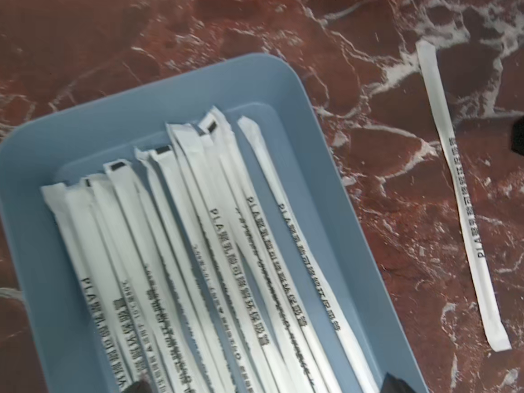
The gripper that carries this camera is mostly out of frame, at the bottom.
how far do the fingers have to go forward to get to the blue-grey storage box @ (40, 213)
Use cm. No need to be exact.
11 cm

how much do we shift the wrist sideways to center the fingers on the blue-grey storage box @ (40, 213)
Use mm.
Left 141 mm

